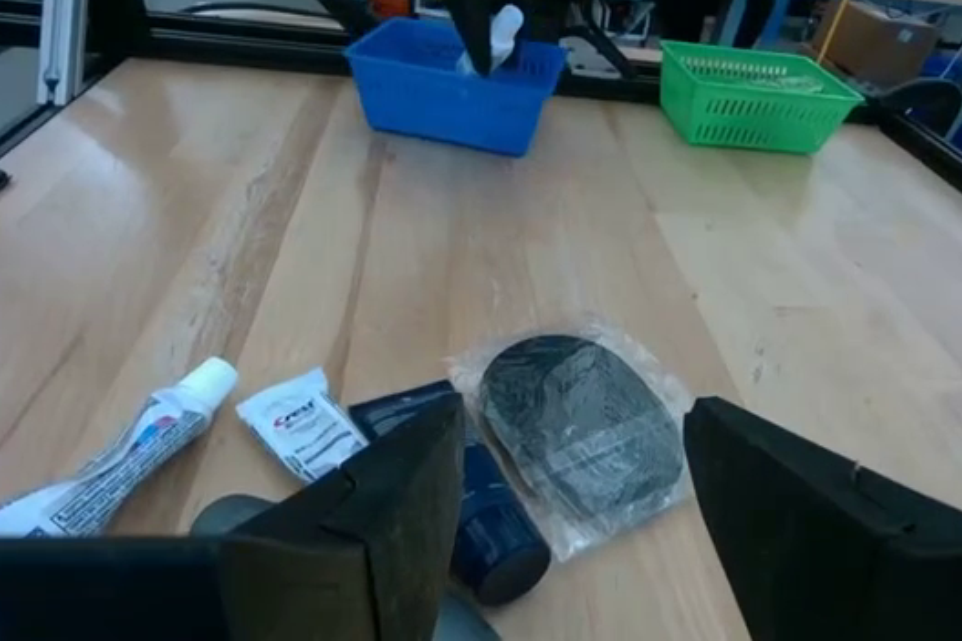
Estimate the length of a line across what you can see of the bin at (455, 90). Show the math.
Actual span ≈ 13.8 cm
Edge pixels: (349, 62), (544, 102)
Apparent span = sqrt((544 - 349)^2 + (102 - 62)^2) = 199 px
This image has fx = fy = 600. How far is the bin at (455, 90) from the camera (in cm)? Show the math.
Distance from the camera = focal length * actual span / apparent span = 600 * 13.8 / 199 = 41.6 cm
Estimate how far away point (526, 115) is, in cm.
42.3
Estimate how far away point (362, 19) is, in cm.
50.1
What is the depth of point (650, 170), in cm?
45.9
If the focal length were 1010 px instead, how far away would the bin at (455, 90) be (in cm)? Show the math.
Distance from the camera = focal length * actual span / apparent span = 1010 * 13.8 / 199 = 70.0 cm
